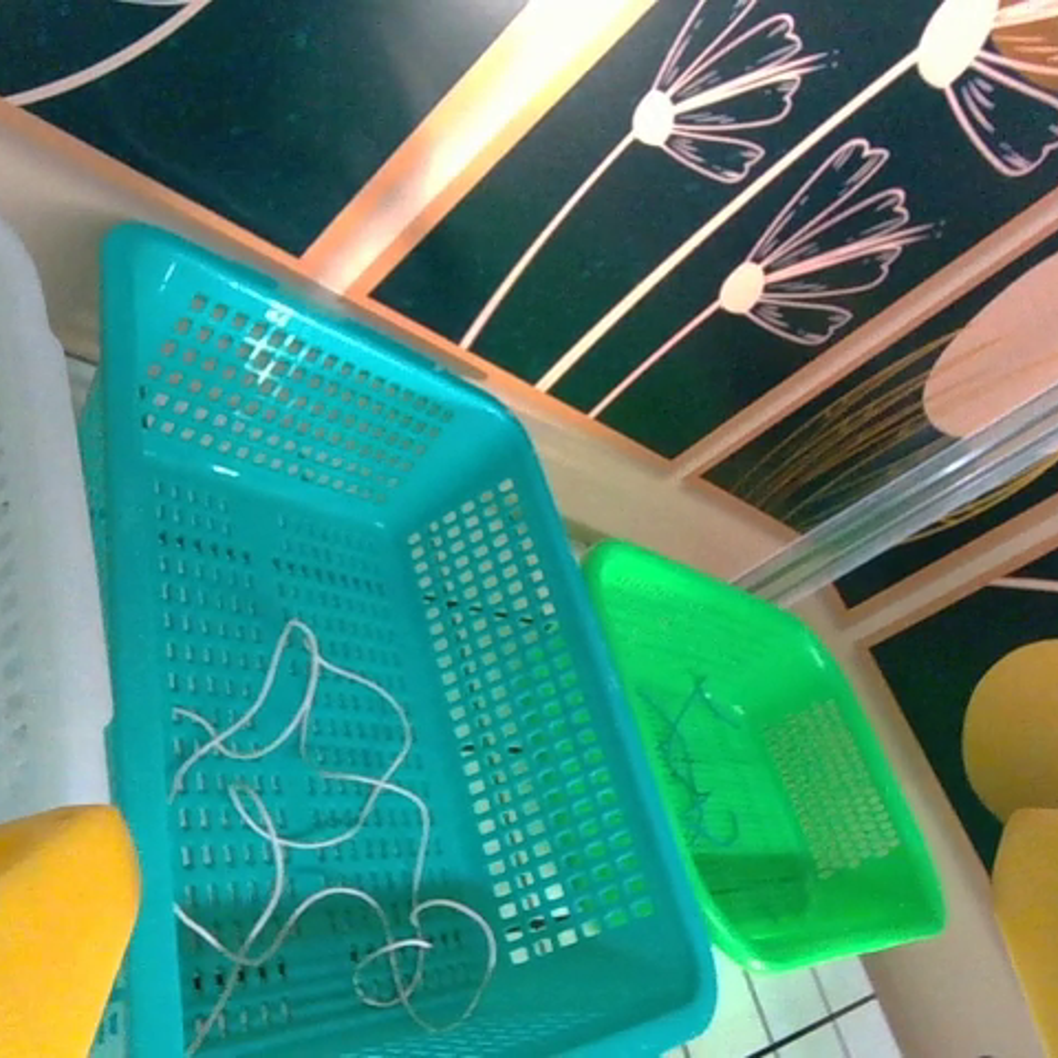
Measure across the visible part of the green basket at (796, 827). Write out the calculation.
Physical size ≈ 26.2 cm
Edges: (708, 577), (841, 955)
Size in pixels = sqrt((841 - 708)^2 + (955 - 577)^2) = 401 px
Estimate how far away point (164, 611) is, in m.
0.391
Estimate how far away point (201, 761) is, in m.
0.365
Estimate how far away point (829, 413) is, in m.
0.698
